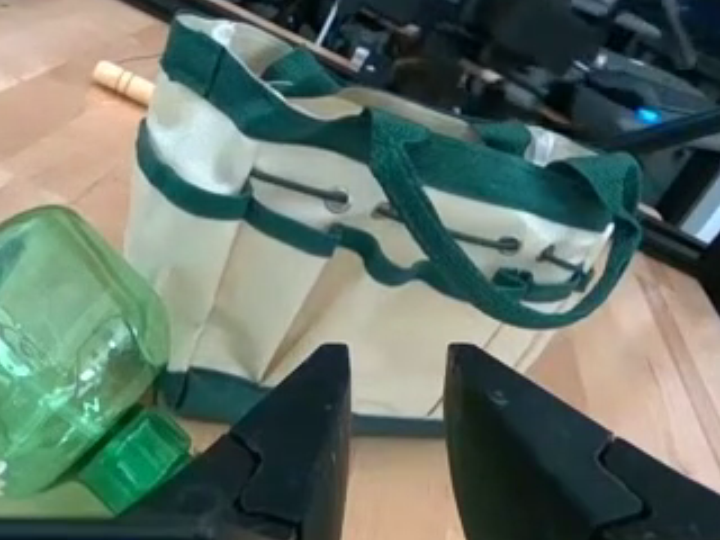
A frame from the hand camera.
**Question:** Tell me how far into the scene pixel <46, 282> sits, measured from the camera. In cm, please.
**Answer:** about 21.6 centimeters

**Question:** what depth is pixel <383, 21> at
In cm, please.
**Answer:** about 42.9 centimeters

**Question:** Please tell me whether pixel <174, 291> or pixel <138, 41> is farther from the camera.
**Answer:** pixel <138, 41>

**Question:** distance from camera to pixel <91, 309> (cm)?
**Answer:** about 22.4 centimeters

**Question:** How far is pixel <52, 277> from where the picture was taken (cm)?
**Answer:** about 21.9 centimeters

**Question:** Depth of pixel <1, 316> from the viewer (cm)?
**Answer:** about 20.4 centimeters

**Question:** Measure pixel <383, 21> to pixel <46, 282>, straight line. In cm, please.
**Answer:** about 28.3 centimeters

**Question:** What is the distance between pixel <91, 309> and pixel <138, 41>, measured point to point (cm)?
**Answer:** about 49.4 centimeters

